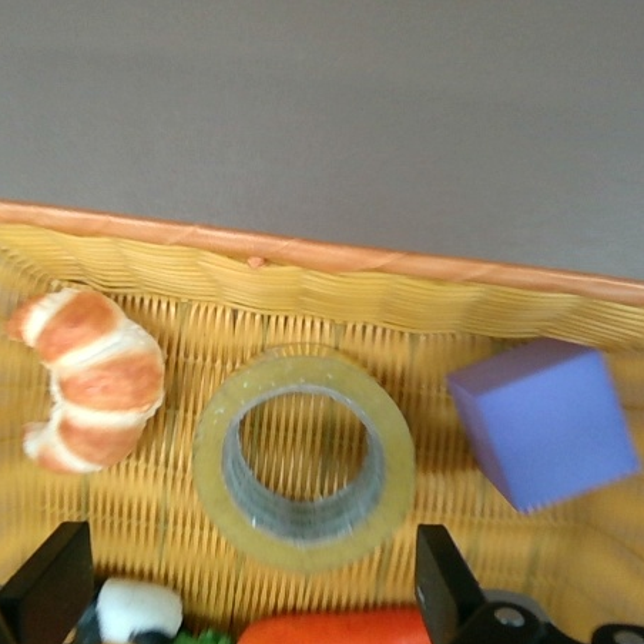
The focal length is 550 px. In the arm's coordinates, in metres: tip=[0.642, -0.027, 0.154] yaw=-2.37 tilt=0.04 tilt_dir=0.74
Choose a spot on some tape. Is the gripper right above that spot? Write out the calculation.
Tape: at (305, 459)
Going straight down, the gripper lands at: (280, 429)
Gap right in the image: about 0.014 m
Gap up in the image: about -0.018 m
Image right, in the arm's axes = (cos(yaw), sin(yaw)) = (cos(-2.37), sin(-2.37)) = (-0.717, -0.697)
Image up, in the arm's axes = (-sin(yaw), cos(yaw)) = (0.697, -0.717)
Move = gap right * image right + gap up * image up = 0.014 * (-0.717, -0.697) + (-0.018) * (0.697, -0.717) = (-0.023, 0.003) m
Target = tip + move = (0.642, -0.027) + (-0.023, 0.003) = (0.619, -0.024) m
Distance to move = sqrt((-0.023)^2 + 0.003^2) = 0.023 m
Lined up (within 0.02 m)? 0.023 >= 0.02, so no
